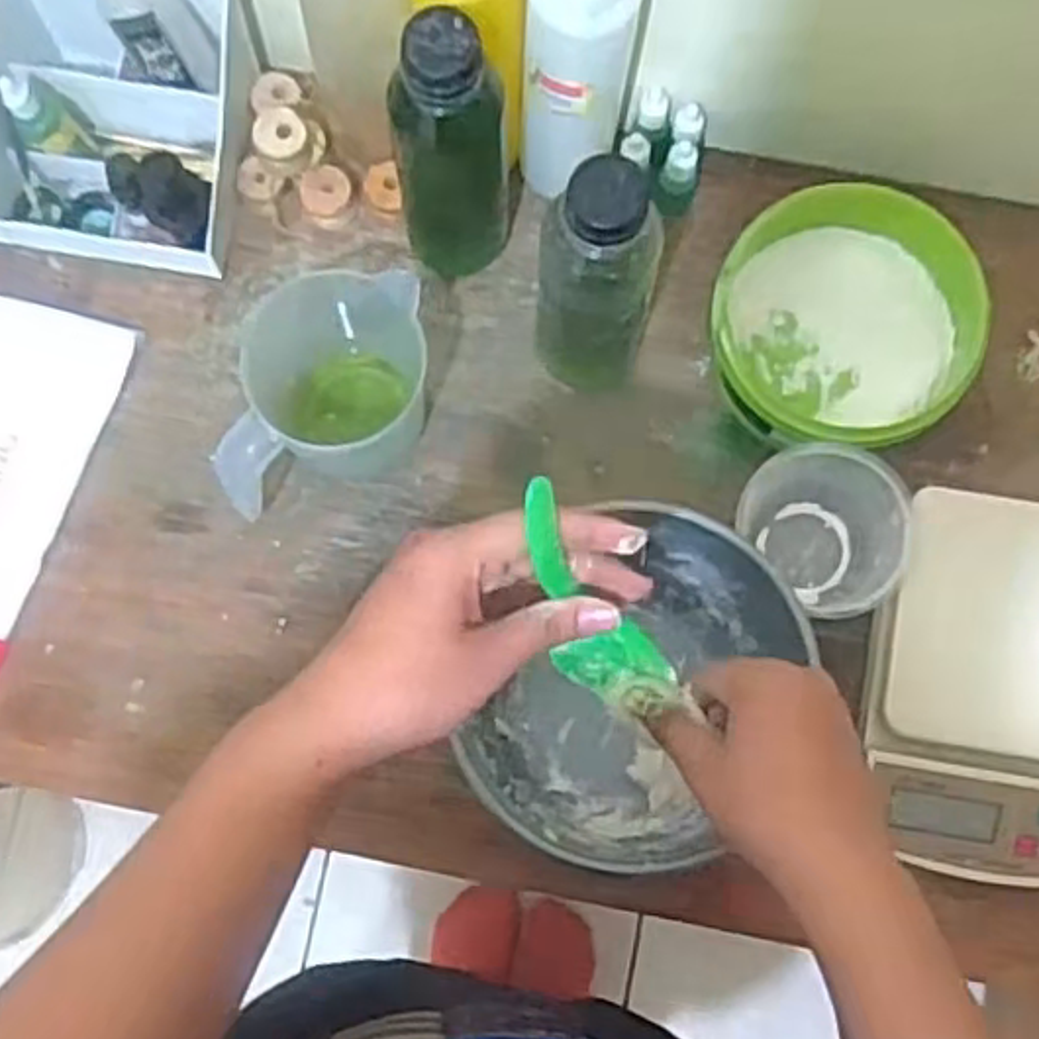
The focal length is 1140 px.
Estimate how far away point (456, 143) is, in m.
0.620
